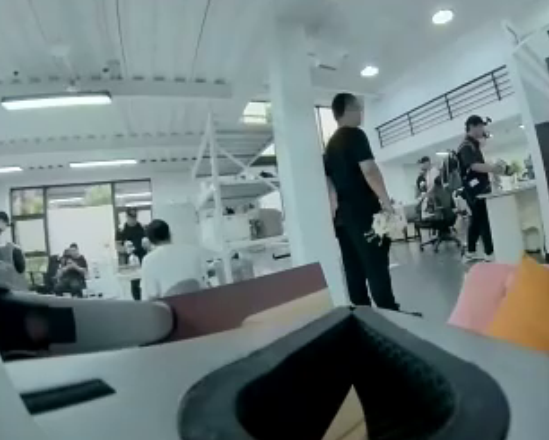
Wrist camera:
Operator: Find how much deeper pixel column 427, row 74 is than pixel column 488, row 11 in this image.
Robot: 5.9 feet
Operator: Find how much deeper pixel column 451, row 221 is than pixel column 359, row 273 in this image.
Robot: 4.6 feet
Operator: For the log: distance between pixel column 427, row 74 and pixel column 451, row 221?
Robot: 15.8 feet
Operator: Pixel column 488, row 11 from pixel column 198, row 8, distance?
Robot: 22.0 feet
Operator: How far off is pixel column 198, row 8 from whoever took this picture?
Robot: 6.4 feet
